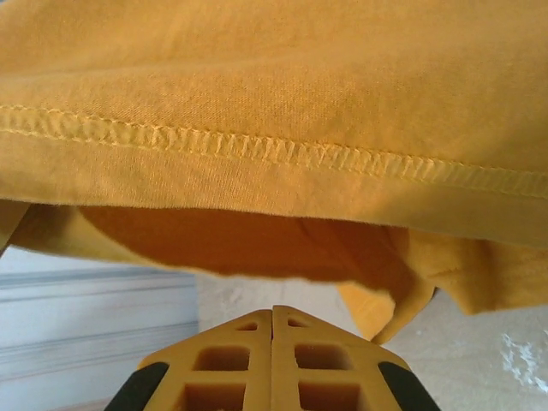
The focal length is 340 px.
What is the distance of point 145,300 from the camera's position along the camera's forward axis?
0.65 metres

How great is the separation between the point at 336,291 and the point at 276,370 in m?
0.23

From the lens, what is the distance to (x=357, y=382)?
59 mm

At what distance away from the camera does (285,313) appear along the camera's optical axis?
8.7 centimetres

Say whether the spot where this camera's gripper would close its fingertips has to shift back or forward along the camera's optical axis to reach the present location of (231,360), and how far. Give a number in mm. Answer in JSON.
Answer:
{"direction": "back", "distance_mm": 20}

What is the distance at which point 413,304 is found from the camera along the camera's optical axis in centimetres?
20.1

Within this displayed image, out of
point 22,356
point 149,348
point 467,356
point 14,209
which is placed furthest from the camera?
point 149,348

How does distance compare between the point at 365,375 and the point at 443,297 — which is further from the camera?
the point at 443,297

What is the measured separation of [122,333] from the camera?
61.5 centimetres

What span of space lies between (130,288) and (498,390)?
24.19 inches

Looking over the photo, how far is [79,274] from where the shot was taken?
2.004 ft

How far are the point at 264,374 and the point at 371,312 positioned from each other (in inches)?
7.47

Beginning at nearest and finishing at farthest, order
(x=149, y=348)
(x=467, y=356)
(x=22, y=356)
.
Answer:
(x=467, y=356), (x=22, y=356), (x=149, y=348)

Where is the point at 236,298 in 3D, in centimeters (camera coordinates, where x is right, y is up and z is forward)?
(-4.9, -13.1, 46.4)

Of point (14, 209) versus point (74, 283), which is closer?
point (14, 209)

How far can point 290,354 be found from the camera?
6.8 centimetres

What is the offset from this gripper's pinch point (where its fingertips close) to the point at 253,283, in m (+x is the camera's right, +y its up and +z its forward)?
(-0.023, -0.066, 0.324)

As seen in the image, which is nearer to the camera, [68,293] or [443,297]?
[443,297]

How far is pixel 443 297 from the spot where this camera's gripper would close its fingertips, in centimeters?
14.3

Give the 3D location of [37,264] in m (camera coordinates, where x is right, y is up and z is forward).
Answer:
(-0.412, -0.107, 0.587)

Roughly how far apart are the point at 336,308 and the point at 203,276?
377 millimetres

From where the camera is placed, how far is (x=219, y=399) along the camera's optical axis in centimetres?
6.1

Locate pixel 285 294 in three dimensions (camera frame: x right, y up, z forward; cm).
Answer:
(1.4, -9.4, 35.0)

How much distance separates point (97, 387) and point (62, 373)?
6.2 cm

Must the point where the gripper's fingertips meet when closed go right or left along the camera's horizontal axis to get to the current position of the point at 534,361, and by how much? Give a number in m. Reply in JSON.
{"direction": "right", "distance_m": 0.121}

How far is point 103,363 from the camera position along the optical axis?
58.8 cm

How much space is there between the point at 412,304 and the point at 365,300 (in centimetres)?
4.1
